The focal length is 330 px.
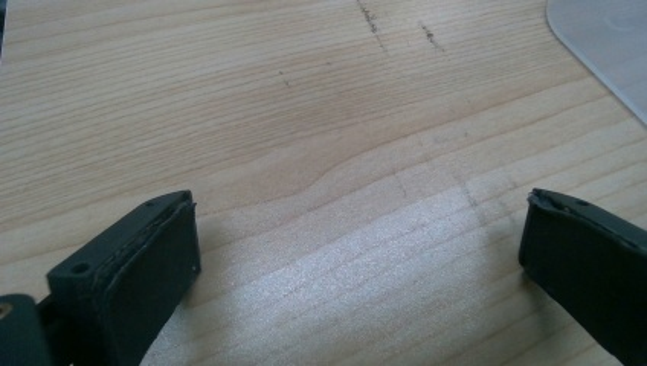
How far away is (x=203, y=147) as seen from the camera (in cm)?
11.3

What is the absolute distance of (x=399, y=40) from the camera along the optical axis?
13.5 cm

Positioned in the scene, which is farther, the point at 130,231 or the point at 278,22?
the point at 278,22

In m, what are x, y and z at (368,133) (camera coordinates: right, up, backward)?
(0.016, 0.017, -0.115)

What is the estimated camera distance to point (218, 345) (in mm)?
86

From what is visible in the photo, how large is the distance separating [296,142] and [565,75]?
0.350ft

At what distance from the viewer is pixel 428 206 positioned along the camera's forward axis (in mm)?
103

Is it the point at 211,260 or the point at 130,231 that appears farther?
the point at 211,260

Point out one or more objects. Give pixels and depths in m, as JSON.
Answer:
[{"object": "wooden table", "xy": [305, 115], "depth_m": 0.119}]

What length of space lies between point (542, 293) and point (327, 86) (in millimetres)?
96

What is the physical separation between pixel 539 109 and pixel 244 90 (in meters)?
0.11

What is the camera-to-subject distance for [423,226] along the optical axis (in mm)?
100

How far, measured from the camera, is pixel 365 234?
9.9 cm

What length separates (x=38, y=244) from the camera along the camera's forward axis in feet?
0.32

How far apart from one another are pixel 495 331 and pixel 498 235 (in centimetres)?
2.7

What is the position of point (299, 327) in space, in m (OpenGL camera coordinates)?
(-0.006, -0.039, -0.088)

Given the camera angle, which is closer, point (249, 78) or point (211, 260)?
point (211, 260)

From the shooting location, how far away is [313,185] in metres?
0.11
